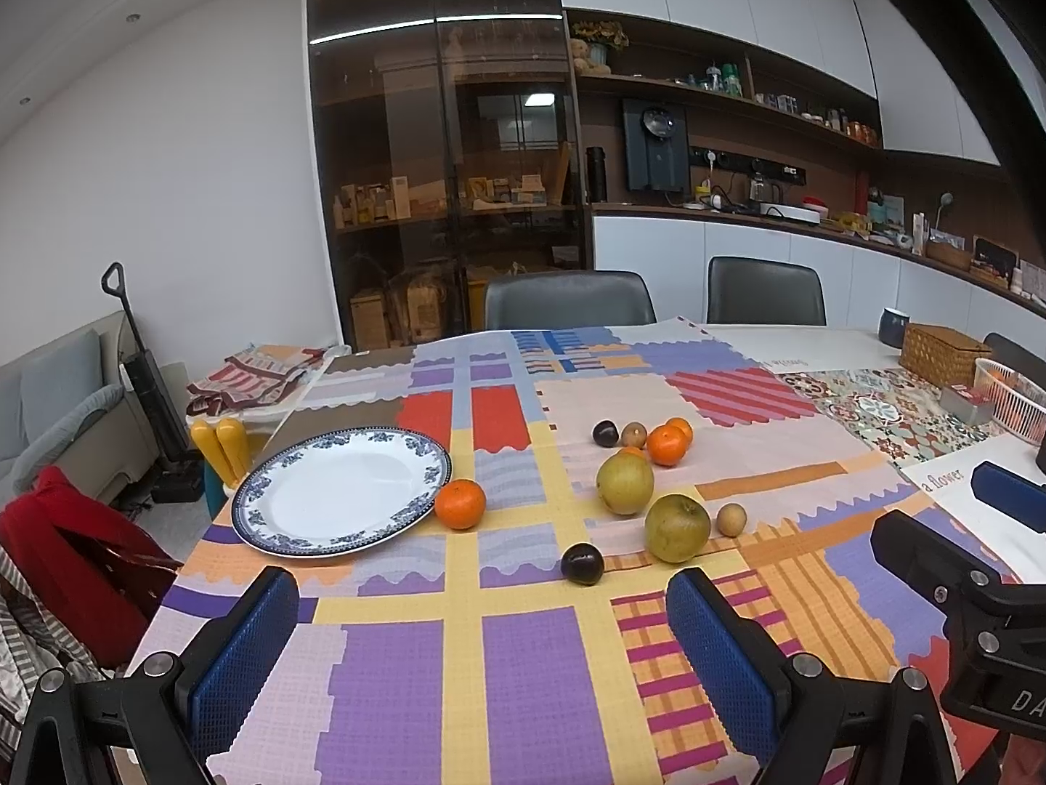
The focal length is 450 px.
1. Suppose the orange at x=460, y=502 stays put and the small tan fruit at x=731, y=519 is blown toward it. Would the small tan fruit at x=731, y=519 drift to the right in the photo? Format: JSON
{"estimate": "no"}
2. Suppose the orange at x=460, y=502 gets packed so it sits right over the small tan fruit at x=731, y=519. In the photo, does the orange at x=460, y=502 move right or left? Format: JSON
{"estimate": "right"}
